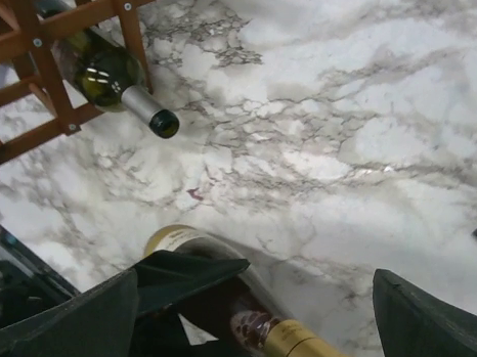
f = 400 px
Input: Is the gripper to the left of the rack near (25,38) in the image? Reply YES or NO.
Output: NO.
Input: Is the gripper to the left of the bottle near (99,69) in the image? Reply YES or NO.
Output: NO.
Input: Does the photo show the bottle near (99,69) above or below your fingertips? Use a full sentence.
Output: In the photo, the bottle near (99,69) is above the fingertips.
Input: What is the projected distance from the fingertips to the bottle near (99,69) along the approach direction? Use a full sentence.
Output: Moving straight along its axis, the tool tip reaches the level of the bottle near (99,69) after 0.326 m.
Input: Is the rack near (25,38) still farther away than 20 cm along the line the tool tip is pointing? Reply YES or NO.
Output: YES.
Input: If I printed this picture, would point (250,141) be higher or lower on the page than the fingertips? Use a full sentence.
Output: In the picture, point (250,141) appears higher than the fingertips.
